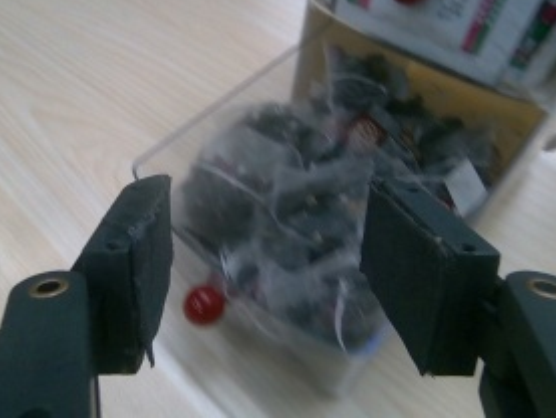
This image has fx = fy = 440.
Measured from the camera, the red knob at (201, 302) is 175 mm away.
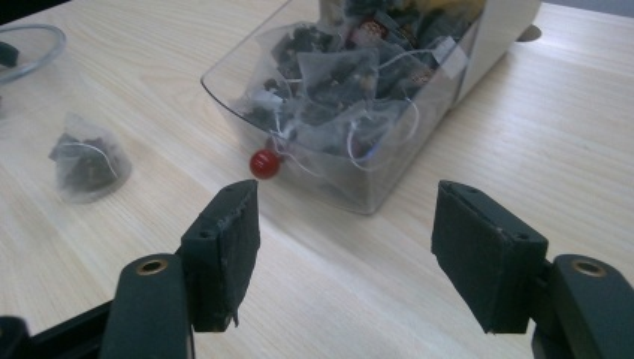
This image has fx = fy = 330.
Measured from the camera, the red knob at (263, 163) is 182 mm away.
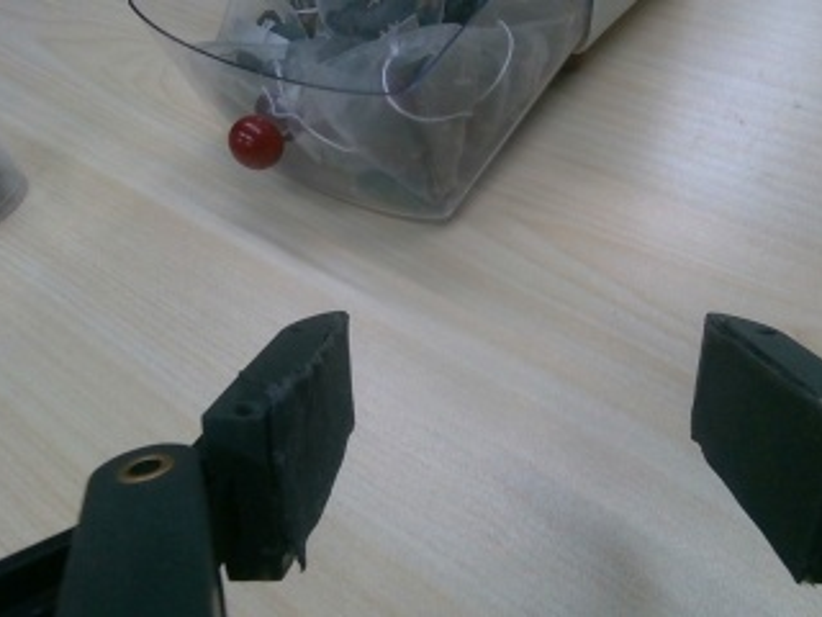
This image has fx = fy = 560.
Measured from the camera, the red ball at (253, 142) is 180 mm away.
